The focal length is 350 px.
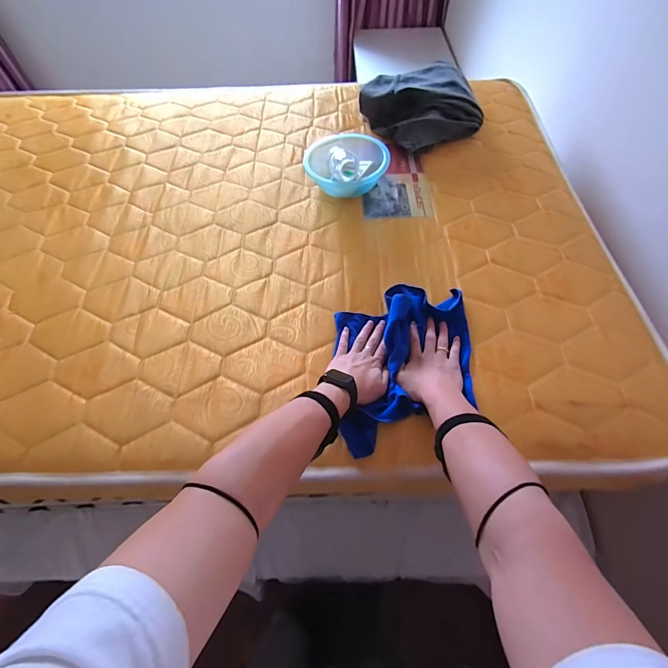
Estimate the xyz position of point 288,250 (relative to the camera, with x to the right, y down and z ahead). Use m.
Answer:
(-0.101, -0.185, 0.777)

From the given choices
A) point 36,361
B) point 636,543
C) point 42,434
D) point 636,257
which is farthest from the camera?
point 636,257

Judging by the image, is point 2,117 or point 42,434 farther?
point 2,117

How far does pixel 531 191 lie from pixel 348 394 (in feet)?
2.28

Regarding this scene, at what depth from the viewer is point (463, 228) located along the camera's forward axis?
783 millimetres

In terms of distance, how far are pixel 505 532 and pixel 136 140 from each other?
3.959 feet

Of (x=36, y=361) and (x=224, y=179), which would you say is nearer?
(x=36, y=361)

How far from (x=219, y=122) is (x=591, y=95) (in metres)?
1.17

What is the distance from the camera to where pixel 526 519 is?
294mm

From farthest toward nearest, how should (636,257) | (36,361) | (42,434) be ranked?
1. (636,257)
2. (36,361)
3. (42,434)

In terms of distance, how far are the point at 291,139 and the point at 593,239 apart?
793mm

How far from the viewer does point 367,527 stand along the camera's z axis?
103.7 centimetres

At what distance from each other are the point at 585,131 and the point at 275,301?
1.20 meters

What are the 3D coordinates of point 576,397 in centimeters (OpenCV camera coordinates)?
(40.6, 10.6, 58.7)

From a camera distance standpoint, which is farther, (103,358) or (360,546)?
(360,546)

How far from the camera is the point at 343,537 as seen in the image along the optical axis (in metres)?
1.03

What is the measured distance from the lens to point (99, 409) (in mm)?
606

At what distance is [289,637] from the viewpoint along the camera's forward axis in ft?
3.00

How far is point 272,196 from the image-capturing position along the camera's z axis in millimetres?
864

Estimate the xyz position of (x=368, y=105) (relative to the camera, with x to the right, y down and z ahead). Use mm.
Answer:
(91, -603, 927)

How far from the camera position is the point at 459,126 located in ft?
3.00

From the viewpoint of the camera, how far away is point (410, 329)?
661mm

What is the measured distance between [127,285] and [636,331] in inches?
39.02
